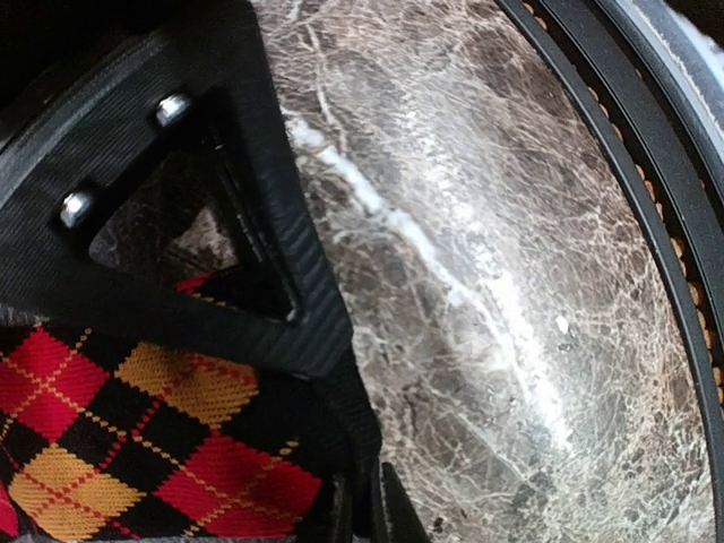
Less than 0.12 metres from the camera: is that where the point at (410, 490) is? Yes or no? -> yes
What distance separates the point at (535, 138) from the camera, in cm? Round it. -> Close to 11 centimetres.
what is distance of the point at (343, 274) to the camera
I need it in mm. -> Somewhere near 103 millimetres.
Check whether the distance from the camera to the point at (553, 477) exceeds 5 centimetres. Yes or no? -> yes
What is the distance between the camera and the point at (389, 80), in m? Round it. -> Close to 0.11 metres.
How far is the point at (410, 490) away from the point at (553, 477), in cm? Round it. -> Around 4 centimetres, point to point.
